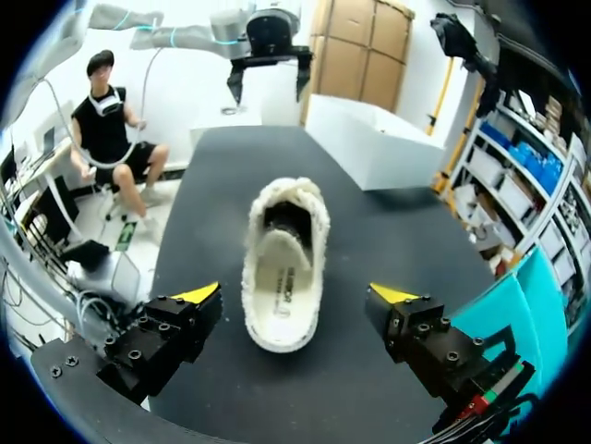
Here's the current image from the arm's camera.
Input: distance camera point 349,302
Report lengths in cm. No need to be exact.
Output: about 23 cm
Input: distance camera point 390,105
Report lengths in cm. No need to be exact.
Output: about 130 cm
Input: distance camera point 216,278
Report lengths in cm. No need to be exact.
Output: about 23 cm
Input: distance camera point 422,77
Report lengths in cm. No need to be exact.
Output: about 119 cm
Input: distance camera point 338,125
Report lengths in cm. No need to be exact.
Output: about 46 cm
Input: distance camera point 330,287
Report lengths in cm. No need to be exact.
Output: about 25 cm
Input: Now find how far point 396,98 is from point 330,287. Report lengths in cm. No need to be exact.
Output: about 170 cm
